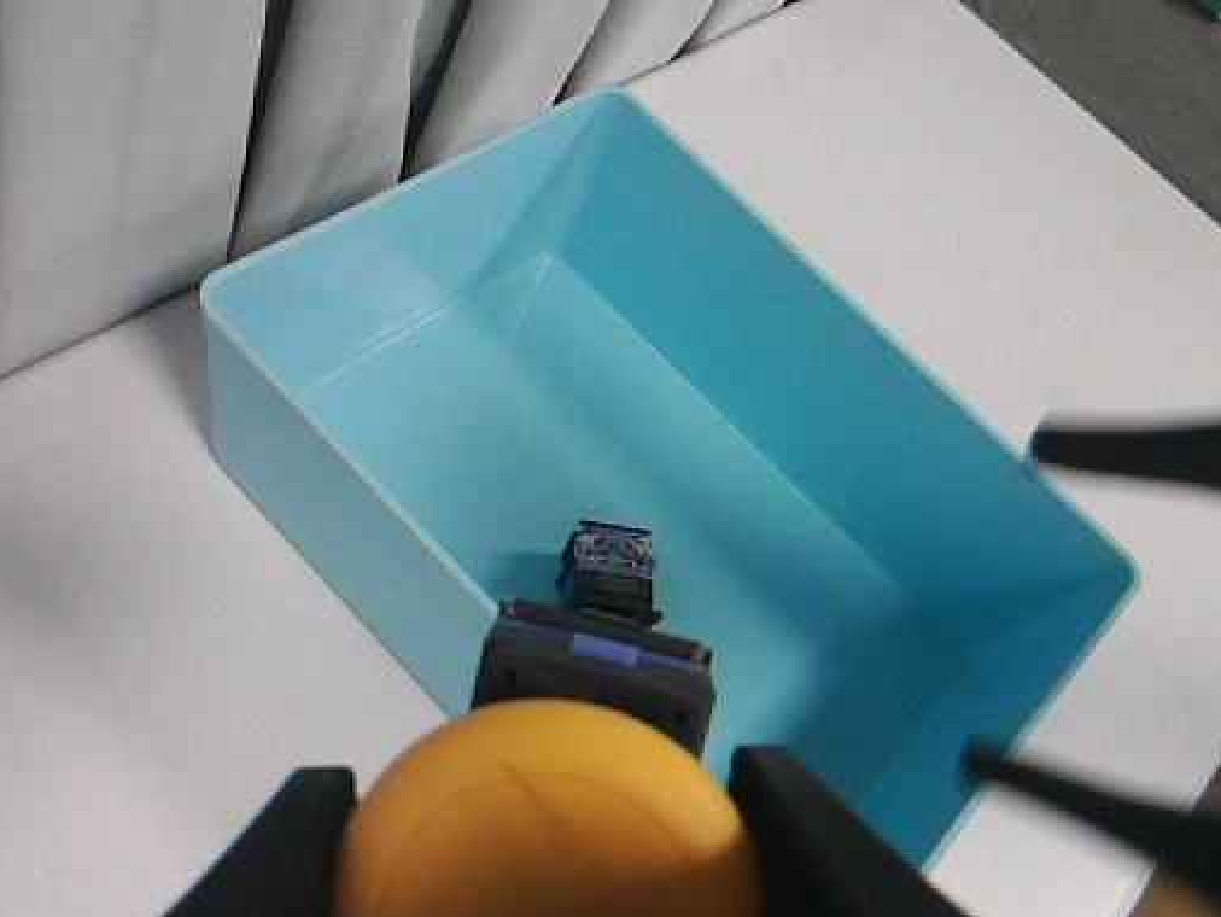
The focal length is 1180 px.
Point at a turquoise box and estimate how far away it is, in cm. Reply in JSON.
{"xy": [551, 336], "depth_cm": 59.0}
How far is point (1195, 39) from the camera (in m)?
1.00
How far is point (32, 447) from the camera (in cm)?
48.3
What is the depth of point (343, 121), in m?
0.50
